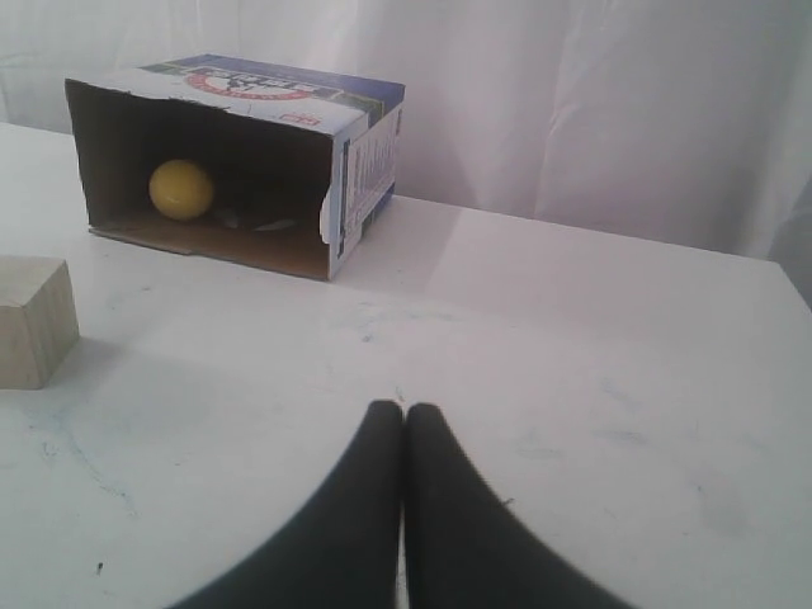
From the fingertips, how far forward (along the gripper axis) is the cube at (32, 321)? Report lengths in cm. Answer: 24.6
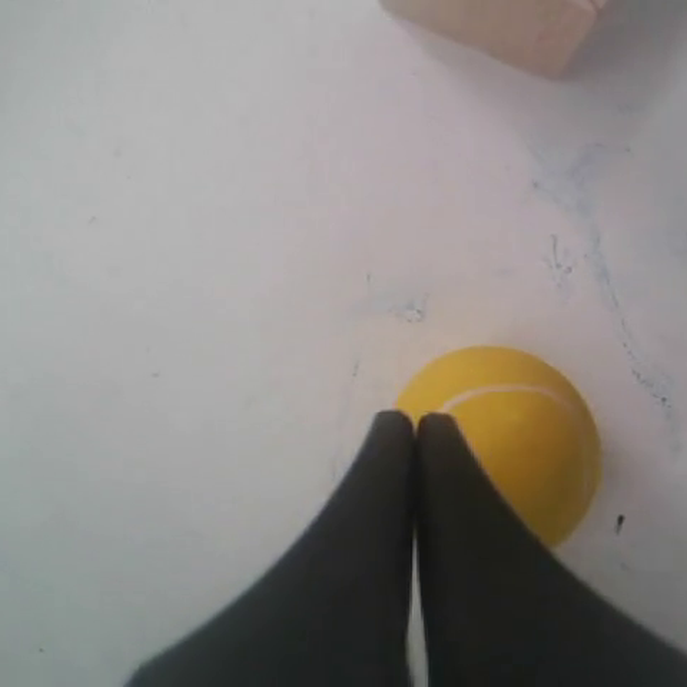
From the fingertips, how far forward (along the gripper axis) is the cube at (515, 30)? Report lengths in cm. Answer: 11.5
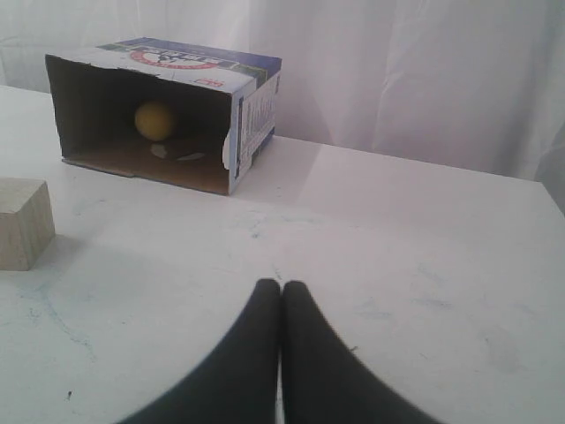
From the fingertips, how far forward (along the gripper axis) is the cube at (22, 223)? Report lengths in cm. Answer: 24.6
